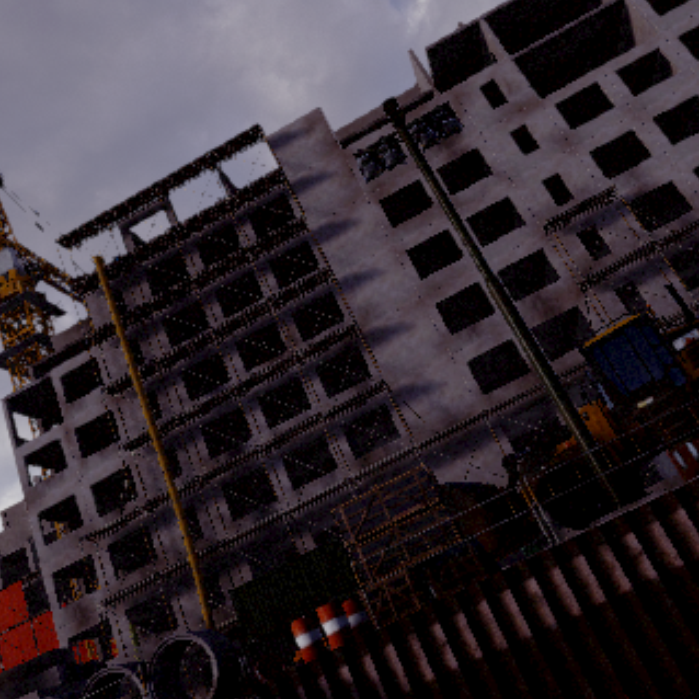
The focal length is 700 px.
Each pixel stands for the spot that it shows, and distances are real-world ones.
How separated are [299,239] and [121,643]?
26.3 m

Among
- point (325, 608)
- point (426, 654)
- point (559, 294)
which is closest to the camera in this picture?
point (426, 654)

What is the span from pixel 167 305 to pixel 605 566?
37.6 metres

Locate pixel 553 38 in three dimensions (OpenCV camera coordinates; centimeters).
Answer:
(1281, -1961, 4478)

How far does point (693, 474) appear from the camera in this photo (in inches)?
1217

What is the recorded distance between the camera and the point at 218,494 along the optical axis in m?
41.0

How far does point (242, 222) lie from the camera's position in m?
46.5

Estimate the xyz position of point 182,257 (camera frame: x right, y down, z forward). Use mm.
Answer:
(-10662, -5842, 44726)

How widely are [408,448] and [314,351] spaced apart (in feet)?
26.2

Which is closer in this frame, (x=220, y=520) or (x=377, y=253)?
(x=220, y=520)

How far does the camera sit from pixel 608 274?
3856 centimetres

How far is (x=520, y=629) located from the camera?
1300cm

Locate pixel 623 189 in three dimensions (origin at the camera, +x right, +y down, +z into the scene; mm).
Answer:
(15531, -9073, 40213)

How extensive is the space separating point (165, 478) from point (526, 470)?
1042 inches

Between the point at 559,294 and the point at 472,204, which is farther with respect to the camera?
the point at 472,204

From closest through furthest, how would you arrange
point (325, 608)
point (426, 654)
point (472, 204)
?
1. point (426, 654)
2. point (325, 608)
3. point (472, 204)

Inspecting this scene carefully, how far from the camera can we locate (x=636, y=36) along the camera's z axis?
148 ft

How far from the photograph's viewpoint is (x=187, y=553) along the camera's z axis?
37.8m

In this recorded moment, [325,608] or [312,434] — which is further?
[312,434]

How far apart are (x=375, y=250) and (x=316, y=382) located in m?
8.91

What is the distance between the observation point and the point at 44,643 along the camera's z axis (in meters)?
64.7

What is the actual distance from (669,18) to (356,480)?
33.3 meters

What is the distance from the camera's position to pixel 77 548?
1666 inches
